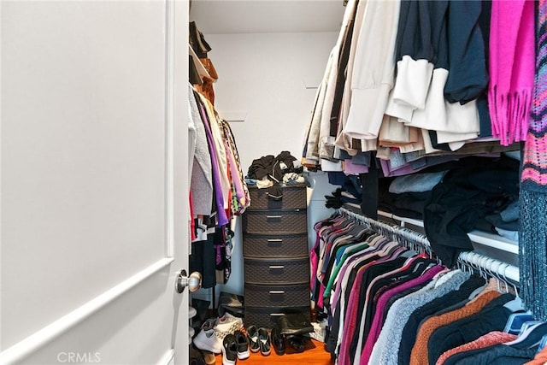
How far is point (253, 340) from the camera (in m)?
1.972
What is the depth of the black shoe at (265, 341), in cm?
193.4
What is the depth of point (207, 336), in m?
1.870
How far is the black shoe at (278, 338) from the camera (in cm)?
189.3
